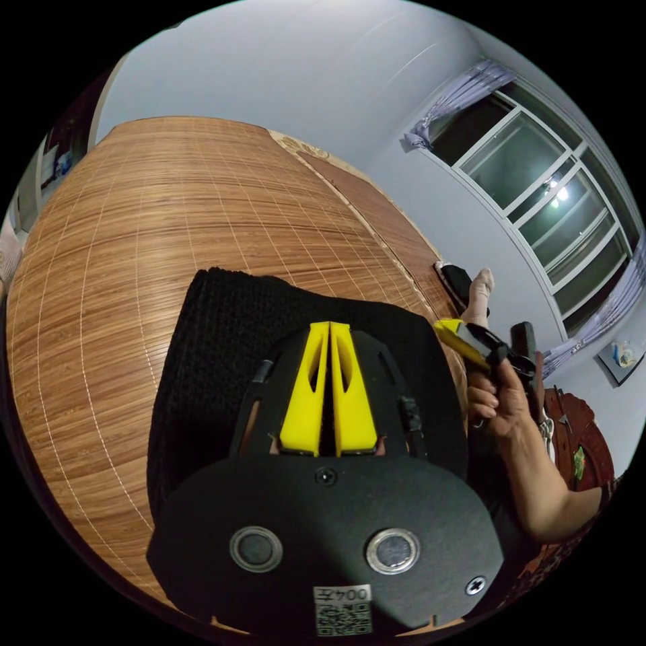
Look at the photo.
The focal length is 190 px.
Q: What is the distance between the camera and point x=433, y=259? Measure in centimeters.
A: 93.7 centimeters
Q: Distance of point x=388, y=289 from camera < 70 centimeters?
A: yes
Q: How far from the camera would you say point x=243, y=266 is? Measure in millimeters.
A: 243 millimeters
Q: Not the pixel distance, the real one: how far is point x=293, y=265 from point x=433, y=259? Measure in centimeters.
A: 97.4 centimeters
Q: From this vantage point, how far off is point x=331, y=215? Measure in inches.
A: 18.4 inches
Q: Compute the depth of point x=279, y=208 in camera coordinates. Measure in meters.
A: 0.358 meters
